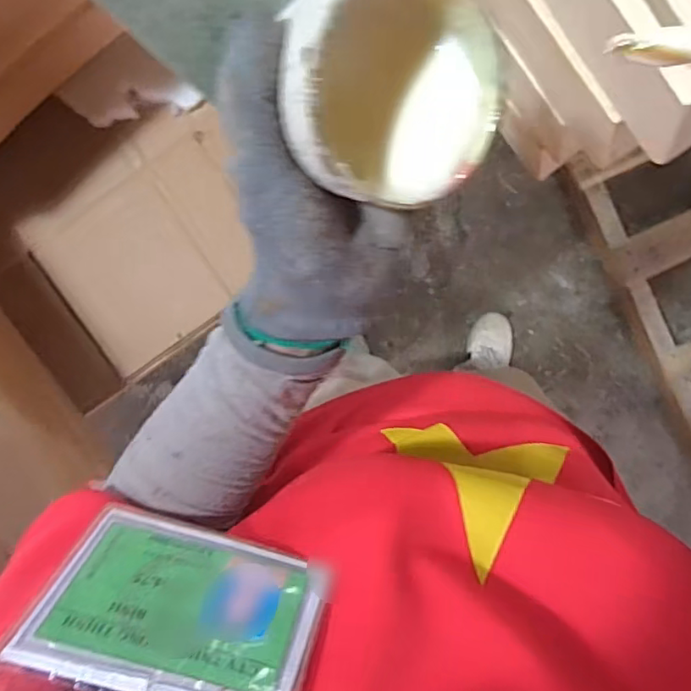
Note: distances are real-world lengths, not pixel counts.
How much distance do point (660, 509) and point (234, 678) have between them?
149.4 cm

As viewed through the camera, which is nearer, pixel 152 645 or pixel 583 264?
pixel 152 645

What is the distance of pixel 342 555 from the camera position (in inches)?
9.15

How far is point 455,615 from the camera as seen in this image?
0.21m

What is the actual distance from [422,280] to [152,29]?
113.5cm

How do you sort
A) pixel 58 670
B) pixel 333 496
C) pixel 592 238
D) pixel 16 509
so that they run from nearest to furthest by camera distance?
pixel 58 670
pixel 333 496
pixel 16 509
pixel 592 238

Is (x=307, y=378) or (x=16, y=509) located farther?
(x=16, y=509)

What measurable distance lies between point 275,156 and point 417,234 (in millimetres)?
1101

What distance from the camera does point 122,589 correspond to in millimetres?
212

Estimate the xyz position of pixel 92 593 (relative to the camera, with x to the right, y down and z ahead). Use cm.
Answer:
(-9.1, 9.0, 21.0)

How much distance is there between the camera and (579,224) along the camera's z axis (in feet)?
4.27

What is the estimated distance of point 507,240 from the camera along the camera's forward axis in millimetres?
1305

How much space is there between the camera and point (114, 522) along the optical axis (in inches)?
9.35

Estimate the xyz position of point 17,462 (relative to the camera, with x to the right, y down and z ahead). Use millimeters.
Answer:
(-242, 87, 437)

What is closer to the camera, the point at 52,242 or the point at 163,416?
the point at 163,416

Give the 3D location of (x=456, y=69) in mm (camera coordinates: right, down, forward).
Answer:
(44, -109, 234)

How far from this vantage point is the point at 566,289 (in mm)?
1292

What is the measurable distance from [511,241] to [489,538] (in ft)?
3.75

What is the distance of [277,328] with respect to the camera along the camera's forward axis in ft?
0.88

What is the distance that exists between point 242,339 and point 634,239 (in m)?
1.14

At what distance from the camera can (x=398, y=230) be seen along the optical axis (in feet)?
0.89

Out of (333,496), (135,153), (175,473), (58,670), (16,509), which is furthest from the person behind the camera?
(135,153)
